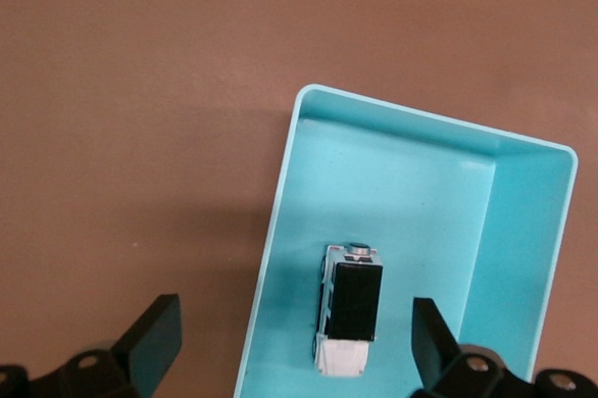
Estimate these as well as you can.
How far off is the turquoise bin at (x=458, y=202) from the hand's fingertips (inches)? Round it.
About 11 inches.
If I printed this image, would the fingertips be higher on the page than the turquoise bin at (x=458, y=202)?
No.
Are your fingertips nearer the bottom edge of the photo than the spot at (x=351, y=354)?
No.
